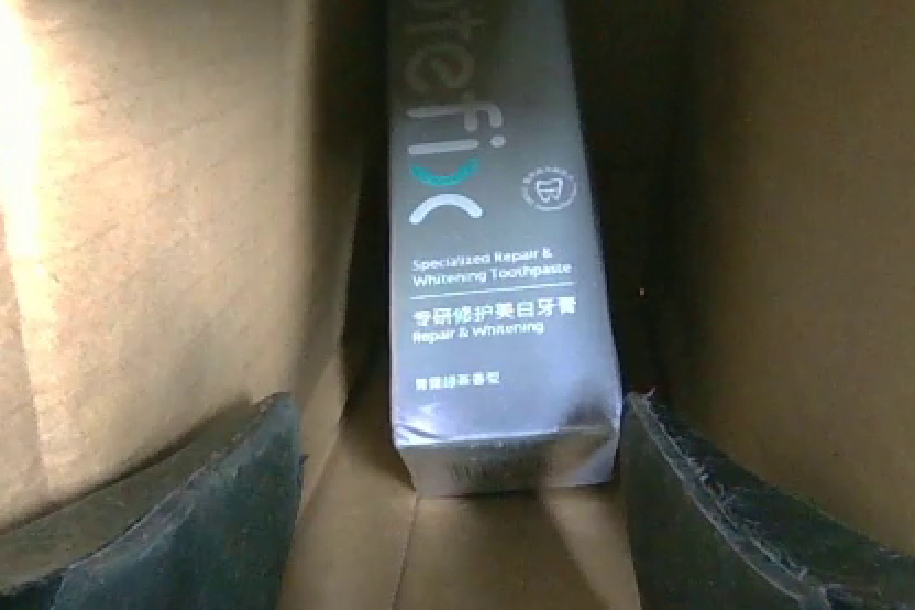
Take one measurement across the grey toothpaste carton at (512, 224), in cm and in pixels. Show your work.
Physical size ≈ 3.9 cm
Opposite edges: (391, 225), (595, 224)
Apparent size = √((595 − 391)² + (225 − 224)²) = 204 px
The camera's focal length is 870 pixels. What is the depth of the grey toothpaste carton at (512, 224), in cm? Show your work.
Depth = focal length × physical size / apparent size = 870 × 3.9 / 204 = 16.6 cm
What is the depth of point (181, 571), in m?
0.093
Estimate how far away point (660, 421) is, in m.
0.127
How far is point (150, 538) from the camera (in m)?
0.086
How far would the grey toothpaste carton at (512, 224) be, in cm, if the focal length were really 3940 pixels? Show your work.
Depth = focal length × physical size / apparent size = 3940 × 3.9 / 204 = 75.3 cm
